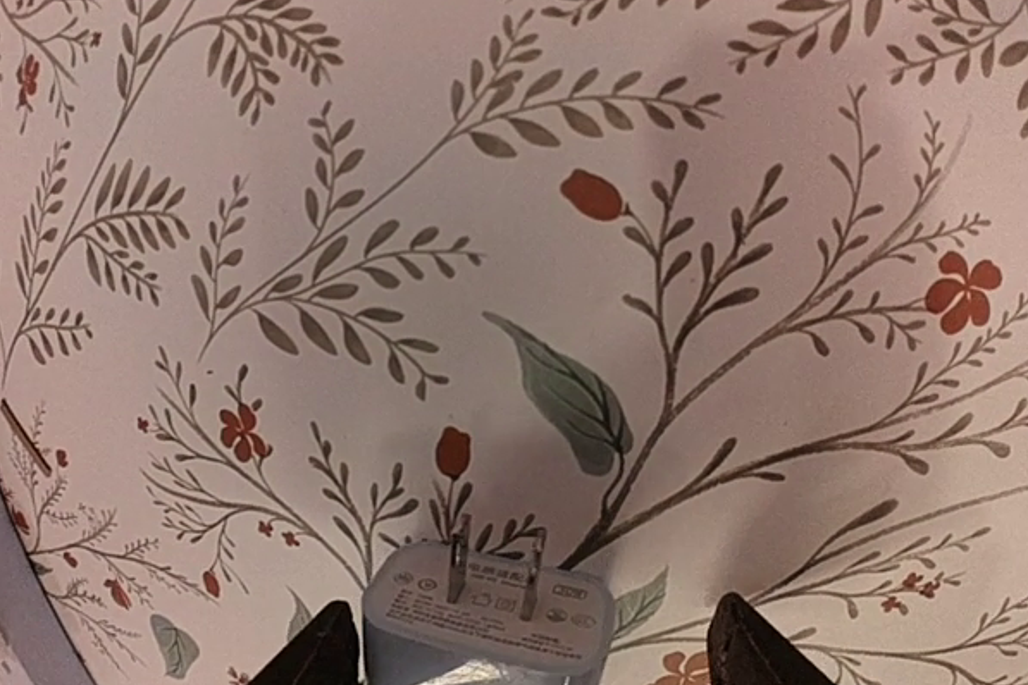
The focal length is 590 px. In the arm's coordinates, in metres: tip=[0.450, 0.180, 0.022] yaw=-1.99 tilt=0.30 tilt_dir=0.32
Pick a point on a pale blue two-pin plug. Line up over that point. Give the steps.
Pale blue two-pin plug: pixel (481, 642)
Spot straight below the gripper: (532, 631)
Gap right in the picture ≈ -0.006 m
Gap up in the picture ≈ 0.006 m
Picture right, in the arm's axes = (cos(yaw), sin(yaw)) = (cos(-1.99), sin(-1.99)) = (-0.407, -0.913)
Picture up, in the arm's axes = (-sin(yaw), cos(yaw)) = (0.913, -0.407)
Move = gap right · picture right + gap up · picture up = -0.006 · (-0.407, -0.913) + 0.006 · (0.913, -0.407) = (0.008, 0.003) m
Target = tip + move = (0.450, 0.180) + (0.008, 0.003) = (0.458, 0.183) m
Length of the move = √(0.008² + 0.003²) = 0.009 m
Lined up before moving (within 0.02 m)? 0.009 < 0.02, so yes
